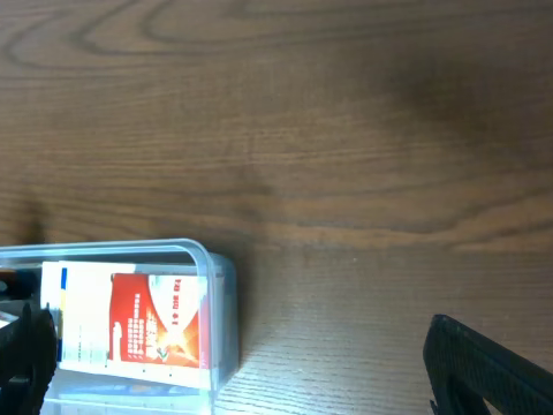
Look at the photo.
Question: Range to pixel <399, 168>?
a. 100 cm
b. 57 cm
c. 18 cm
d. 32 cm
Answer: d.

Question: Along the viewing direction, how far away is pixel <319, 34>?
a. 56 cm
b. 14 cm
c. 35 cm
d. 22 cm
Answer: c.

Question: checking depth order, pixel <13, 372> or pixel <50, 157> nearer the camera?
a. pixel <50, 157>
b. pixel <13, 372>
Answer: b.

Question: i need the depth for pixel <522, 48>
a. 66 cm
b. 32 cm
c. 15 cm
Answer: b.

